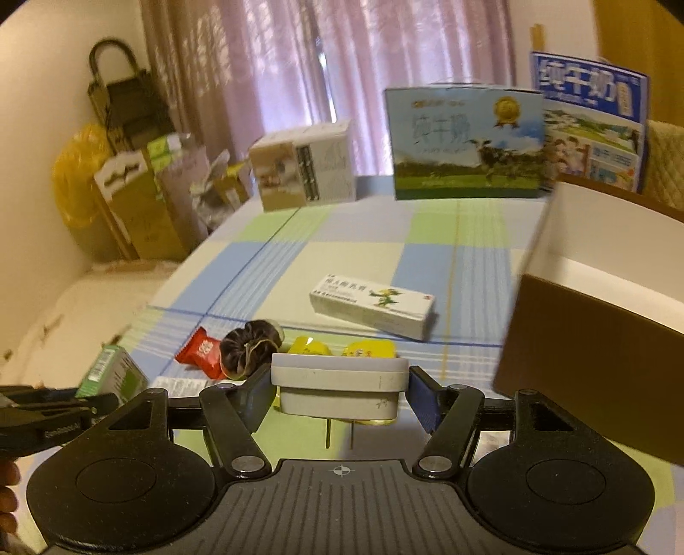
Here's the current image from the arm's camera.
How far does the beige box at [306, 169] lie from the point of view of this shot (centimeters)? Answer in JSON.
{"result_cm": 53.5}
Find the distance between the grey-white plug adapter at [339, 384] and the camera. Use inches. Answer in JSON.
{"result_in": 4.7}
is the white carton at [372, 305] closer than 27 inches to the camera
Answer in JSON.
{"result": true}
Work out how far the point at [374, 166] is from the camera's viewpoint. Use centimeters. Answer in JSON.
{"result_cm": 146.9}
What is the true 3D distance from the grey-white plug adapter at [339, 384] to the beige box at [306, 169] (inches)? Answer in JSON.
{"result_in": 19.4}
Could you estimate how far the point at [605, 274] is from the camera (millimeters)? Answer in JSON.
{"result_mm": 310}
